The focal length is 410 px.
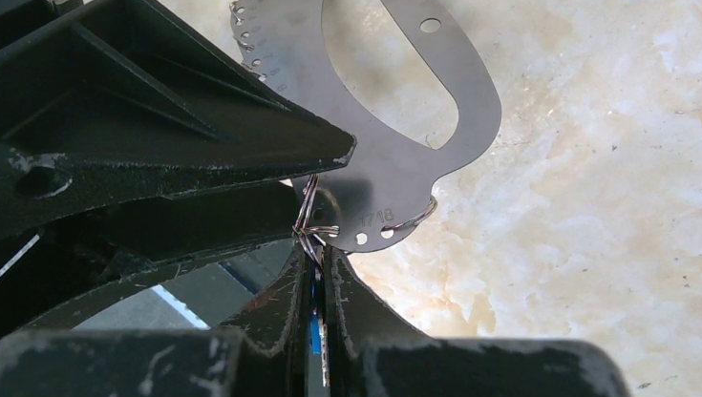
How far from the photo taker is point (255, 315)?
0.081m

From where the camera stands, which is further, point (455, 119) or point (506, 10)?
point (455, 119)

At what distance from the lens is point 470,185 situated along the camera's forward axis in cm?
22.9

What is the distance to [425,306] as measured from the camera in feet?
0.881

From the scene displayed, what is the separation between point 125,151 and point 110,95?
20mm

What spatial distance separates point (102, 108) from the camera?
101 millimetres

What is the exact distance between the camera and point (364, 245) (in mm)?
142

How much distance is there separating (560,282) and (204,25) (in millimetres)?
247

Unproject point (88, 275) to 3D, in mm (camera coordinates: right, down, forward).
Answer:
(-76, 22, 116)

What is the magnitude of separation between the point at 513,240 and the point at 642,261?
0.067m

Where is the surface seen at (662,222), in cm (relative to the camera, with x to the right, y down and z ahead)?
(16.0, 1.2, 21.8)

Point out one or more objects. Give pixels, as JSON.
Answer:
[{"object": "key", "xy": [313, 334]}, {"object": "keyring", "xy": [289, 41]}]

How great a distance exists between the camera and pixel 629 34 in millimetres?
185

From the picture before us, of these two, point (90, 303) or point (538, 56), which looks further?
point (538, 56)

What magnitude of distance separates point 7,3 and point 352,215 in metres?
0.113

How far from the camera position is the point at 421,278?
260mm

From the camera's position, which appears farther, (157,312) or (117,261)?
(157,312)

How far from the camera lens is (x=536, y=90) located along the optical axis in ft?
0.663
